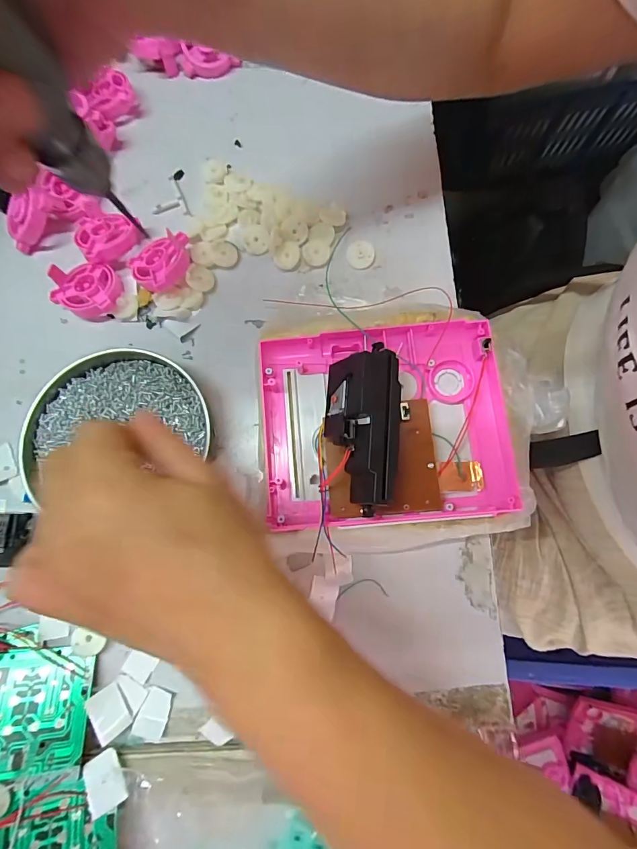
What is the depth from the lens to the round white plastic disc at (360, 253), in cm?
33.3
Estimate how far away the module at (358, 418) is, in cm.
24.3
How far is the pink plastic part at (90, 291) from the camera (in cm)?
32.1
